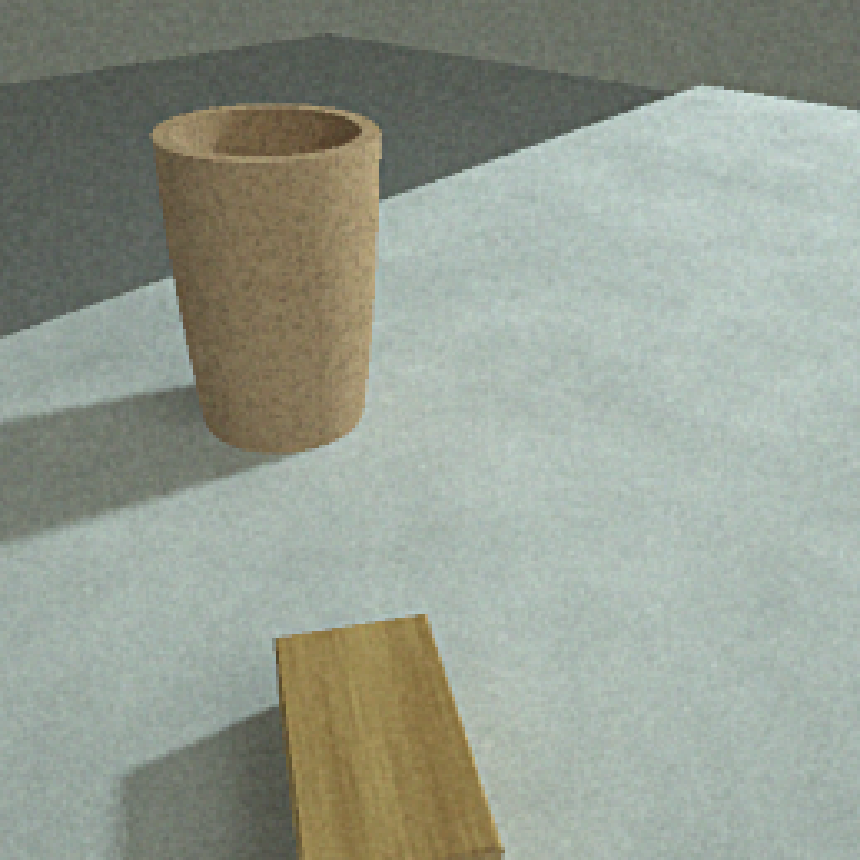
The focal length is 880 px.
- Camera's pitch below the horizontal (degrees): 34
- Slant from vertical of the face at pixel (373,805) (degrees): 90
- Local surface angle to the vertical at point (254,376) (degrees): 5
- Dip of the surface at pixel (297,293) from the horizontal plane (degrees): 87
